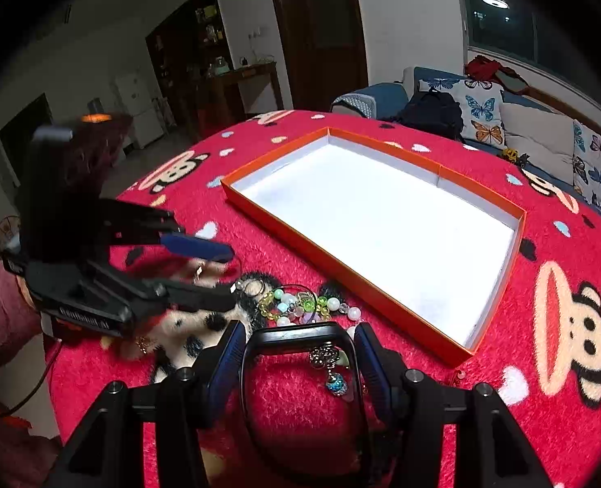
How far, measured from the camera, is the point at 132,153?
3.571 m

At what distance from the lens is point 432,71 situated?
127.2cm

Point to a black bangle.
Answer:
(297, 339)

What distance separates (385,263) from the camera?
0.204 m

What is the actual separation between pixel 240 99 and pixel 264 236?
318.3 centimetres

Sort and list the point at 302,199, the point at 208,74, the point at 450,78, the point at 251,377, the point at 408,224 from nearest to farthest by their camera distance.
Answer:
1. the point at 251,377
2. the point at 408,224
3. the point at 302,199
4. the point at 450,78
5. the point at 208,74

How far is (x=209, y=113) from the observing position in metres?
2.368

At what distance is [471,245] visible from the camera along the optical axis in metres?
0.203

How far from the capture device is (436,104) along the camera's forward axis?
113.5cm

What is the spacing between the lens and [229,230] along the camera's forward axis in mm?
266

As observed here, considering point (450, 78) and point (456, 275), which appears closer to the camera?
point (456, 275)

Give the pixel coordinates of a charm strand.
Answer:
[329,366]

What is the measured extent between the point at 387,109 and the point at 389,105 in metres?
0.056

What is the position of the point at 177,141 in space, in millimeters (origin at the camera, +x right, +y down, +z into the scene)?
(-1832, -1571, 3213)

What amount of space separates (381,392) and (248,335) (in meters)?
0.123

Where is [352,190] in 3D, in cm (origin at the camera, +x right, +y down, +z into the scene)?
(6.1, -6.3, 28.3)

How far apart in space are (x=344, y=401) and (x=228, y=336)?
0.089m

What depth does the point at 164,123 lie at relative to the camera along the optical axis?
144.72 inches
